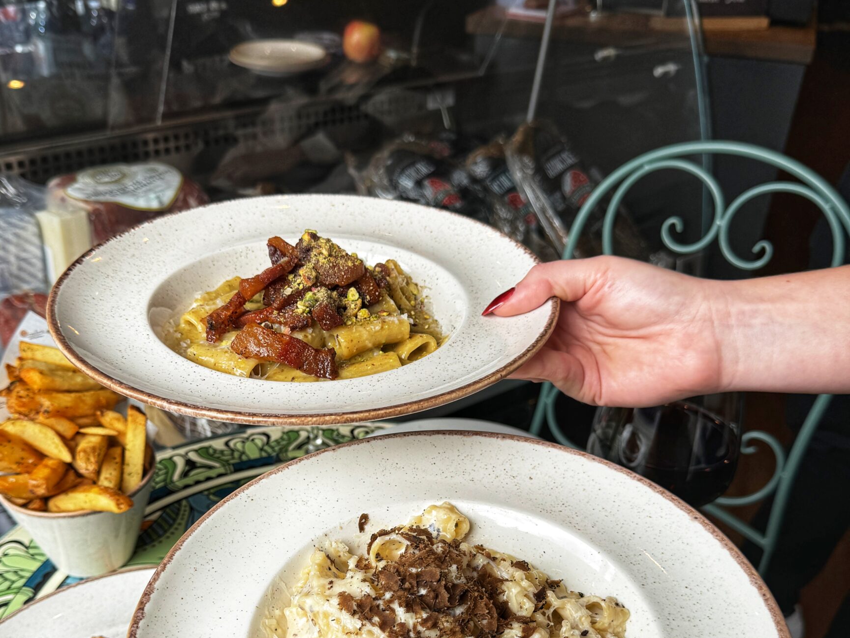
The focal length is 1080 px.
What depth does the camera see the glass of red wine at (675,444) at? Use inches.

26.4 in

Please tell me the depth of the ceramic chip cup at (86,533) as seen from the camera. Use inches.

23.9 in

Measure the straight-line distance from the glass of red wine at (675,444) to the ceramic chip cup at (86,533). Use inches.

14.1 in

